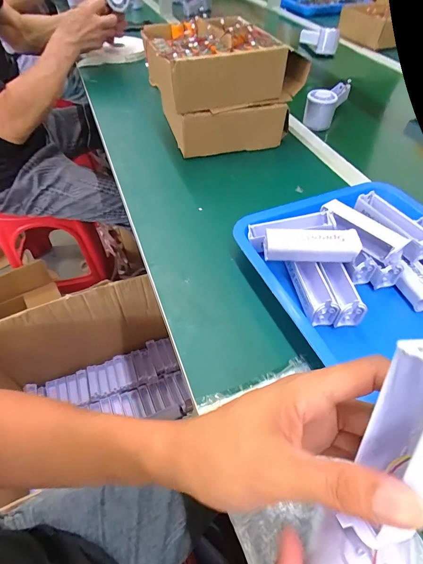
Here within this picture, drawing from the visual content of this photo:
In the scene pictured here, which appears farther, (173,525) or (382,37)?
(382,37)

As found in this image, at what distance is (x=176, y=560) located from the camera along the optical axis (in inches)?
17.07

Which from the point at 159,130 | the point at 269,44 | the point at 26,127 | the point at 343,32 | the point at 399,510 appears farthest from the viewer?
the point at 343,32

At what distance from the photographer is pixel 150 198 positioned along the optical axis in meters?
0.511

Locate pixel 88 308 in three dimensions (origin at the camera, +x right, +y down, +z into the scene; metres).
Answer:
(-0.311, 0.068, 0.829)

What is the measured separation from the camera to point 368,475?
0.488 feet

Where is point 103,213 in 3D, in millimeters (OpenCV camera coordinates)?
(-308, -194, 928)

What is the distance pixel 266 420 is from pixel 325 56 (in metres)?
1.199

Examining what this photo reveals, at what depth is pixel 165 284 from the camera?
0.387 meters

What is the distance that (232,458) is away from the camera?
0.172m

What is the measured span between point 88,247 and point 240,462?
1.237 m

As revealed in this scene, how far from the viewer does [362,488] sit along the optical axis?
148 mm

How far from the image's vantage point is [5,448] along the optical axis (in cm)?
26.6

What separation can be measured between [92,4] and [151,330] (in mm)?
837

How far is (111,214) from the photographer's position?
0.931 m

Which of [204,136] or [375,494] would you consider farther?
[204,136]

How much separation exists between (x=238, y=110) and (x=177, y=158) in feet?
0.421

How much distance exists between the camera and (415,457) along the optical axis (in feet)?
0.475

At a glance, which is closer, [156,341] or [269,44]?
[269,44]

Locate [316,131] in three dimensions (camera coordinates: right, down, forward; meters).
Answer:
(0.220, -0.317, 0.686)

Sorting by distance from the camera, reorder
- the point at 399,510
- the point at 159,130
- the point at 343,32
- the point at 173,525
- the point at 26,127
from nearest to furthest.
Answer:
the point at 399,510
the point at 173,525
the point at 159,130
the point at 26,127
the point at 343,32

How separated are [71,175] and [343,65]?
93.6 centimetres

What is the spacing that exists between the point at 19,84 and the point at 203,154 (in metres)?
0.500
